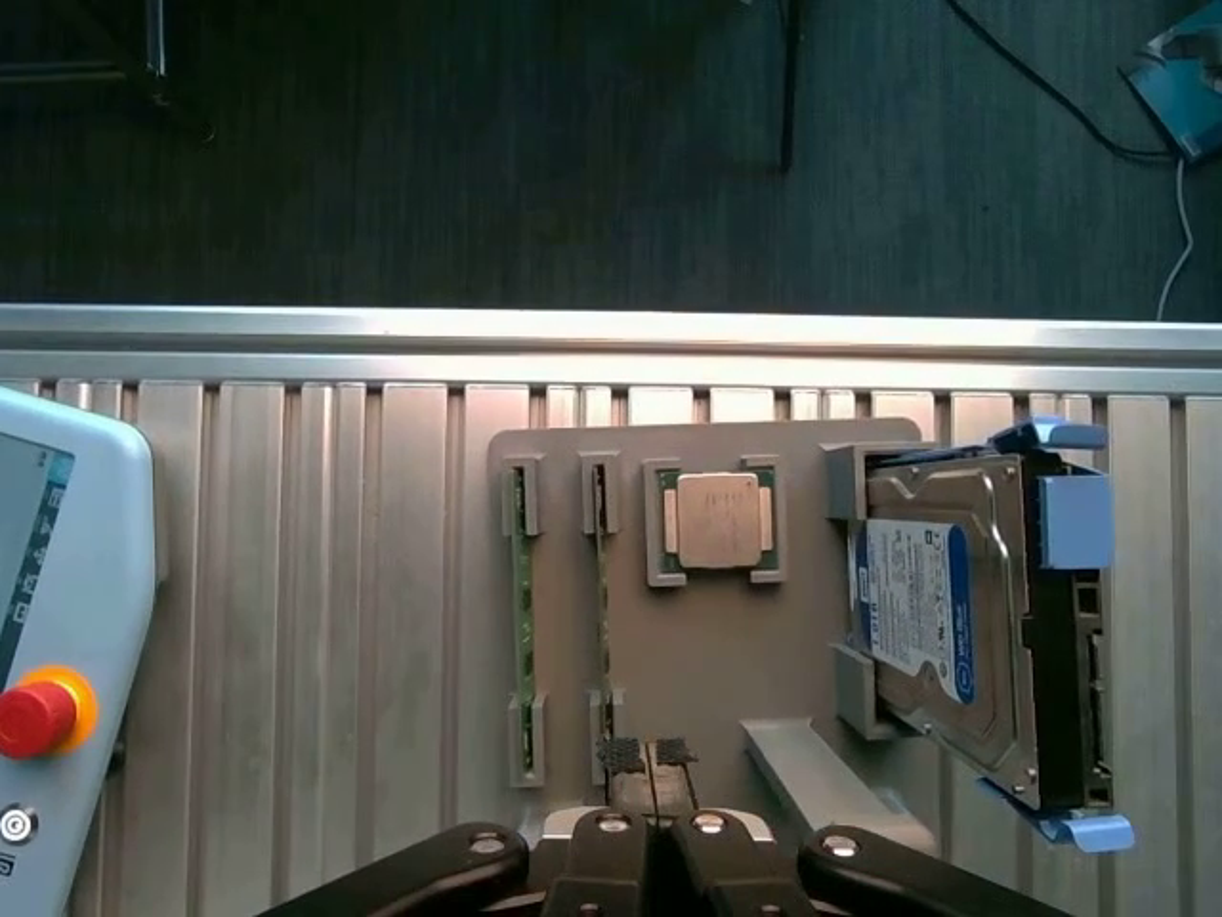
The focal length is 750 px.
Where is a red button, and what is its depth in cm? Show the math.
Location: (35, 711)
Edge pixels: (39, 682), (39, 755)
Apparent size = 755 − 682 = 73 px
True size ≈ 2.9 cm
Distance = focal length × true size ÷ apparent size = 750 × 2.9 ÷ 73 = 29.8 cm
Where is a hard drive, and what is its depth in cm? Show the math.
Location: (982, 635)
Edge pixels: (966, 454), (985, 776)
Apparent size = √((985 − 966)² + (776 − 454)²) = 323 px
True size ≈ 10.2 cm
Distance = focal length × true size ÷ apparent size = 750 × 10.2 ÷ 323 = 23.7 cm
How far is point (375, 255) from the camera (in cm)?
121.8
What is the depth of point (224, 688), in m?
0.357
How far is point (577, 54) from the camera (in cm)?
126.0
